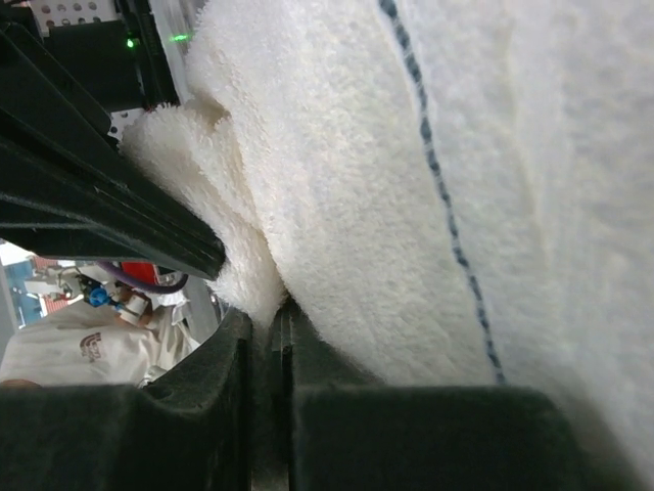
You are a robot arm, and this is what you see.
1. For this photo, is the surface at <227, 262> or the surface at <422, 355> closer to the camera? Use a full sentence.
Between the surface at <227, 262> and the surface at <422, 355>, the lens is nearest to the surface at <422, 355>.
2. Estimate depth: the surface at <166, 153>. Use a full sentence.
The distance between the camera and the surface at <166, 153> comes out to 12.8 centimeters.
3. What's the depth of the surface at <225, 229> in this frame? Use a full sentence.
The surface at <225, 229> lies at roughly 12.8 centimeters from the camera.
4. Of the surface at <3, 221> and the surface at <331, 23>, is the latter farther from the camera?
No.
5. What's the depth to the surface at <430, 320>? Use a full sentence.
The distance from the camera to the surface at <430, 320> is 9.0 centimeters.
6. How far is the surface at <166, 153> from the surface at <3, 221>? Use a full sentence.
A string stretched from the surface at <166, 153> to the surface at <3, 221> would measure 6.0 centimeters.
7. What is the Euclidean distance between the surface at <331, 23> and the surface at <225, 229>? Use a full sentence.
A straight line from the surface at <331, 23> to the surface at <225, 229> would be 6.7 centimeters long.
